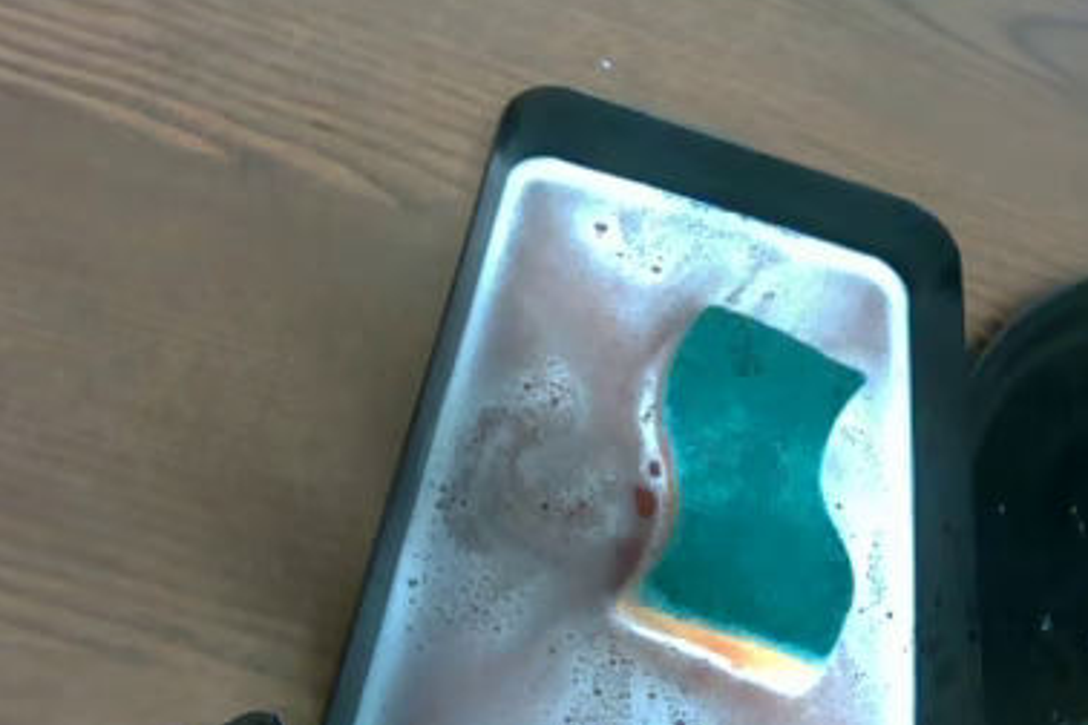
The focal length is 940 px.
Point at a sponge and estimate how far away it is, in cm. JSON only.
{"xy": [741, 596], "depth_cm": 28.3}
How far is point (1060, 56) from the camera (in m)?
0.535
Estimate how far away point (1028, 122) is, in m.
0.496
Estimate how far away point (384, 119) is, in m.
0.365
